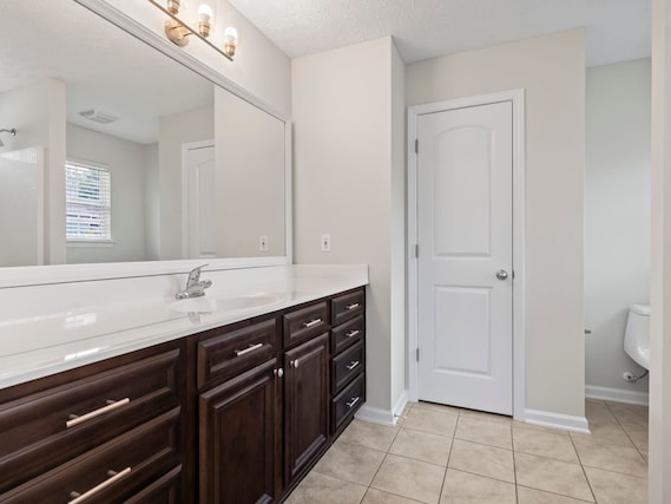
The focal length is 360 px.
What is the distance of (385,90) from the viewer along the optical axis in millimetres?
2215

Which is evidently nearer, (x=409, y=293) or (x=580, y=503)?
(x=580, y=503)

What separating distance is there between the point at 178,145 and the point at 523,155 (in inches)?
78.0

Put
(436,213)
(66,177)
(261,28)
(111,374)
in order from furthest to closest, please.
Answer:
1. (436,213)
2. (261,28)
3. (66,177)
4. (111,374)

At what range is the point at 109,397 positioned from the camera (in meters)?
0.80

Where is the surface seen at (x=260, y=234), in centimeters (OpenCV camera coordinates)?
(-46, -11, 217)

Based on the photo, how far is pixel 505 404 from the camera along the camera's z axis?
90.7 inches

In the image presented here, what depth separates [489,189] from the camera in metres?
2.34

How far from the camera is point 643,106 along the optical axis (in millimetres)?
2451

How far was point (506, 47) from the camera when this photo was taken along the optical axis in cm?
229

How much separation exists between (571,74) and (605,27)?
0.31m

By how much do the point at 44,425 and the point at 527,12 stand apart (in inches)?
104

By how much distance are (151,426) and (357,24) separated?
2.19 m

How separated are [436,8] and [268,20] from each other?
0.93 meters

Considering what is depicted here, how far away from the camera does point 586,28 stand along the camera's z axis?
2.12 metres

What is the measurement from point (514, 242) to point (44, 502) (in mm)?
2378

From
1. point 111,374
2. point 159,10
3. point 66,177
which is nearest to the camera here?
point 111,374

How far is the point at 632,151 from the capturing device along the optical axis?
246cm

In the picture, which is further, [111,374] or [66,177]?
[66,177]

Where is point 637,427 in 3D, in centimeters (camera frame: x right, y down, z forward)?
(177, 103, 213)

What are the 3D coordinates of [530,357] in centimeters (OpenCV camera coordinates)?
(121, 65, 225)

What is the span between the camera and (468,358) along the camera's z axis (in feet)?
7.87
